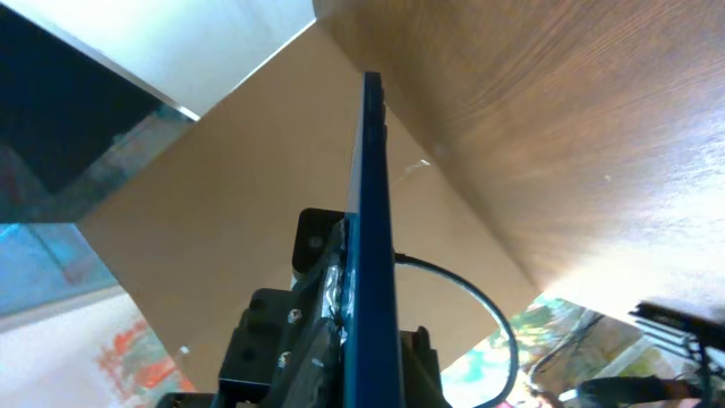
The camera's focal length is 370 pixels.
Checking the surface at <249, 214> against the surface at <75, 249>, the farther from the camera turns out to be the surface at <75, 249>.
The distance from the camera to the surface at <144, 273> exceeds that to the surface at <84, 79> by 15.6 cm.
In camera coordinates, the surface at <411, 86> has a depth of 63.8 cm.
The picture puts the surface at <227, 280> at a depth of 84.8 cm.
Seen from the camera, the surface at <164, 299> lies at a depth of 85.7 cm.
